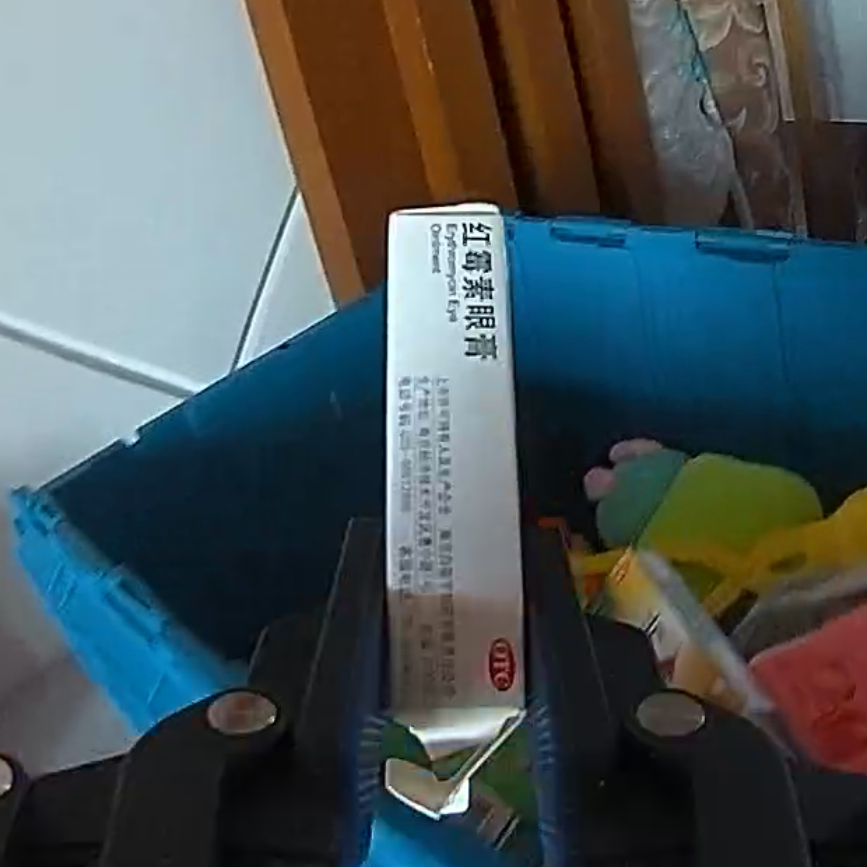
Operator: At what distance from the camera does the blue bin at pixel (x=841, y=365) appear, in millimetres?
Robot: 460 millimetres
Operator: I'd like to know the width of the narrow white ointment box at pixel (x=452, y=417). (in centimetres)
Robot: 1.6 centimetres
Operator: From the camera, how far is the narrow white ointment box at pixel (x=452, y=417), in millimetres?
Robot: 109 millimetres
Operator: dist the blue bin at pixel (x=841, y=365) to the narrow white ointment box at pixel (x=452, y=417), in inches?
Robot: 16.5 inches
